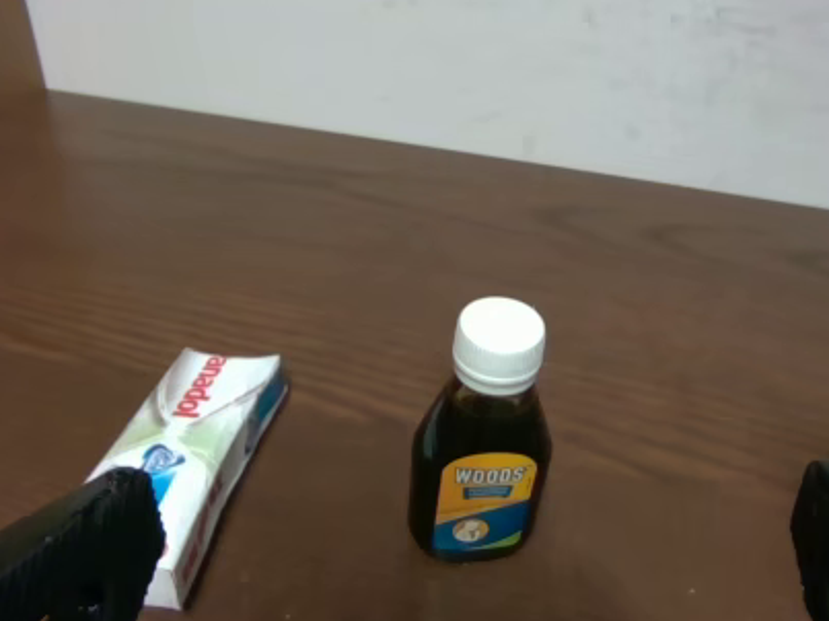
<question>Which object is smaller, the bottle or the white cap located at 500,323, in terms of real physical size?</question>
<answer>the white cap</answer>
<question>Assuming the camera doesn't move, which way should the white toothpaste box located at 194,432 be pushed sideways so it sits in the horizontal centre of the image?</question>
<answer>right</answer>
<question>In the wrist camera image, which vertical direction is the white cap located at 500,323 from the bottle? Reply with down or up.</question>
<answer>up</answer>
